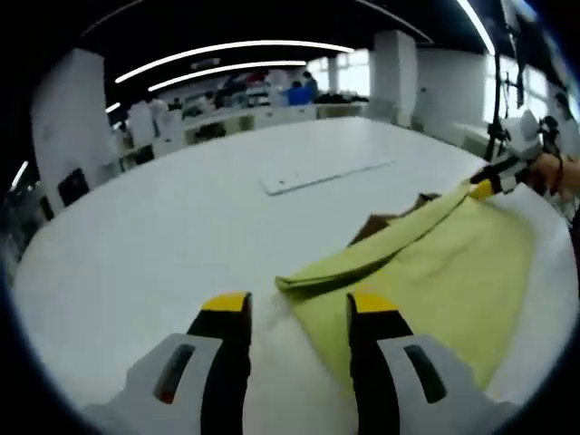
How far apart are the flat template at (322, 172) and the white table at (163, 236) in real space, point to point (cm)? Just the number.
28.6
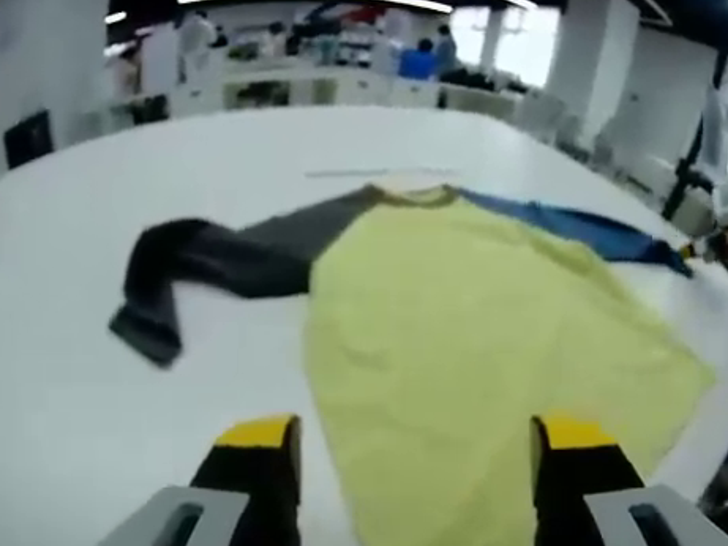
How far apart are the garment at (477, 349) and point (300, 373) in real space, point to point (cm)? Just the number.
12.8
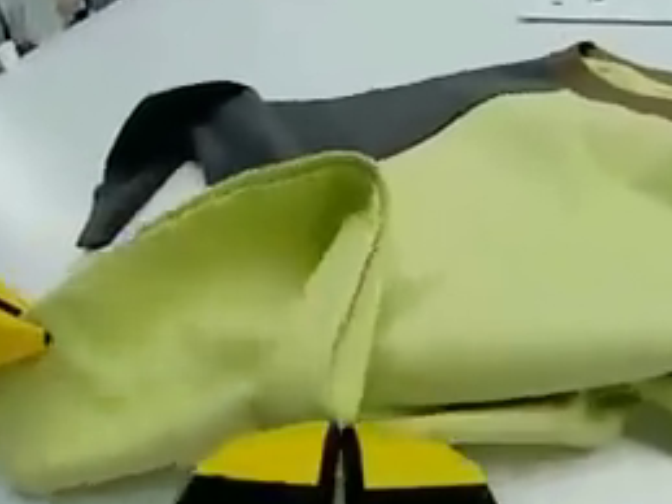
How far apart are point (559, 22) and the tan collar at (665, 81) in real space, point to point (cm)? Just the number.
13.6
